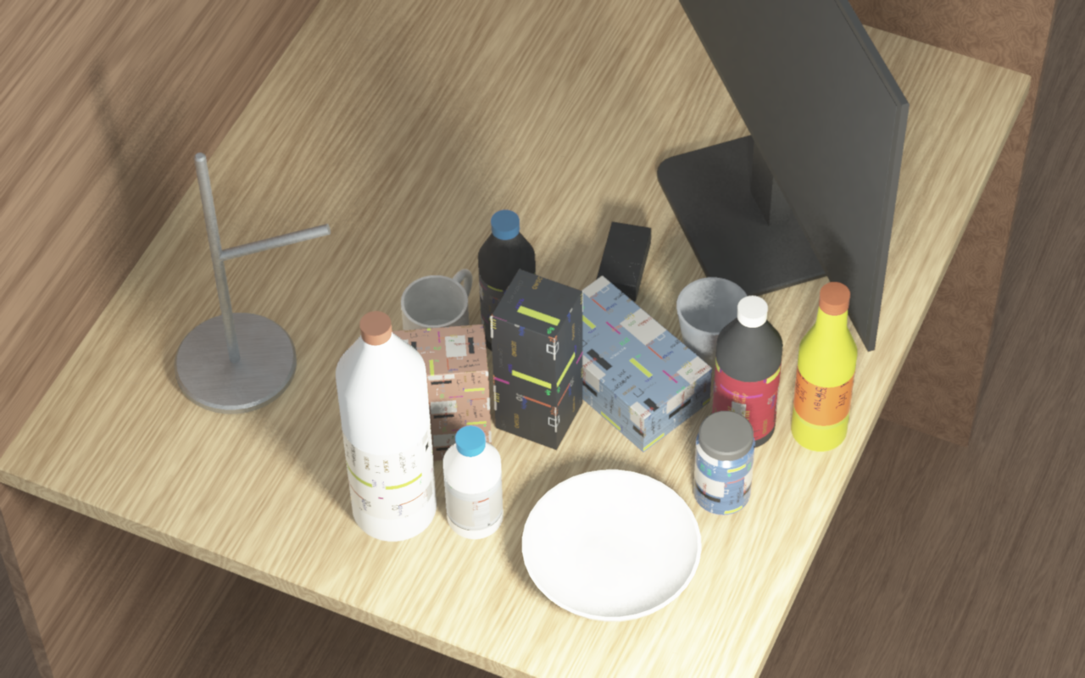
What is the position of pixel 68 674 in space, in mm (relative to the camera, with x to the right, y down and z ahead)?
(-569, 402, 3186)

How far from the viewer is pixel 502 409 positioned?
280.6cm

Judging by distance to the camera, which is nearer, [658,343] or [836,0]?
[836,0]

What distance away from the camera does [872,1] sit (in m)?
3.160

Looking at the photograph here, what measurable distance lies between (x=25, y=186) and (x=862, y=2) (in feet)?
3.468

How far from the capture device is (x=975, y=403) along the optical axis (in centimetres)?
365.5

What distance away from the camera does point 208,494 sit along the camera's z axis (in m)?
2.792

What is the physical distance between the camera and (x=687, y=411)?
111.46 inches

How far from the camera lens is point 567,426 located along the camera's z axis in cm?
282.9

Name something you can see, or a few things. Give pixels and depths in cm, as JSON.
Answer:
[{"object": "box", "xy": [625, 257], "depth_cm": 294.4}]

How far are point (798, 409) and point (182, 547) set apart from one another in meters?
0.659

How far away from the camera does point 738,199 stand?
118.78 inches

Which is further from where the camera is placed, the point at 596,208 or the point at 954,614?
the point at 954,614

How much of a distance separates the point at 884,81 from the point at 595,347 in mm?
505

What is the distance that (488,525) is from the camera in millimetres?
2741

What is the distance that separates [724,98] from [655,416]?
508mm

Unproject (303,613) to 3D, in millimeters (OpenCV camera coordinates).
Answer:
(-322, 370, 3587)
